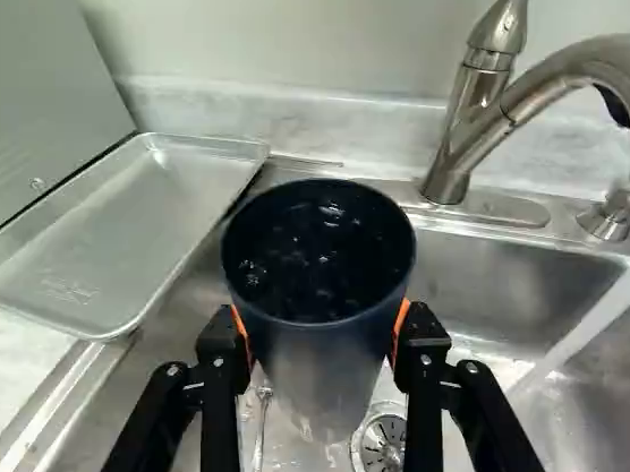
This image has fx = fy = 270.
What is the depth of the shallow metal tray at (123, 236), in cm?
30.8
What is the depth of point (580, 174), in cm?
35.1
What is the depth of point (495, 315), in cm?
36.3
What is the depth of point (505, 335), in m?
0.375
